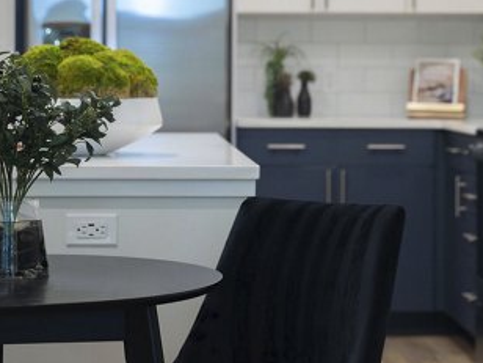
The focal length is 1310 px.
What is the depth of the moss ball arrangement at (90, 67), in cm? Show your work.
Endpoints: (26, 66), (150, 68)
True span ≈ 29.0 cm
Span in pixels = √((150 − 26)² + (68 − 66)²) = 124 px
Depth = focal length × true span ÷ span in pixels = 1310 × 29.0 ÷ 124 = 306.4 cm
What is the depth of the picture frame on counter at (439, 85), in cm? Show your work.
Endpoints: (409, 88), (466, 88)
True span ≈ 26.1 cm
Span in pixels = 466 − 409 = 57 px
Depth = focal length × true span ÷ span in pixels = 1310 × 26.1 ÷ 57 = 599.8 cm
